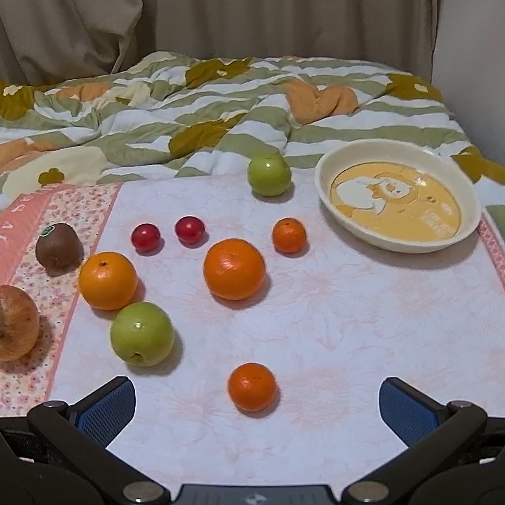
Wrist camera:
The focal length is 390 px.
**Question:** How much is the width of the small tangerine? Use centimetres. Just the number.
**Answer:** 3.7

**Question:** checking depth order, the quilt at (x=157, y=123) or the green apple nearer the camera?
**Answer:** green apple

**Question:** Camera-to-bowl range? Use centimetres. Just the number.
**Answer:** 37.6

